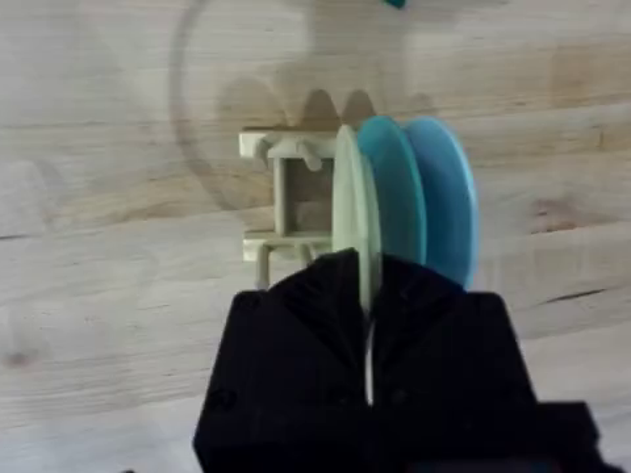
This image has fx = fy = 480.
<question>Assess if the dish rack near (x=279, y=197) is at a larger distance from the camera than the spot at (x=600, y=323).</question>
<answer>No</answer>
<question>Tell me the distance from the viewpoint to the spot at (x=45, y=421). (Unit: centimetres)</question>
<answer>36 cm</answer>
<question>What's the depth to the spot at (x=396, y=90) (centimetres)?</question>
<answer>31 cm</answer>
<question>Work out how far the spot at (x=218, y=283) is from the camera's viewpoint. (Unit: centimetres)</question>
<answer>34 cm</answer>
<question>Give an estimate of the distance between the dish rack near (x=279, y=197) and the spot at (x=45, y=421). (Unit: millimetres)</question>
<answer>231 mm</answer>
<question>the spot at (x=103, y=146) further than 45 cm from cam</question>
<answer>No</answer>
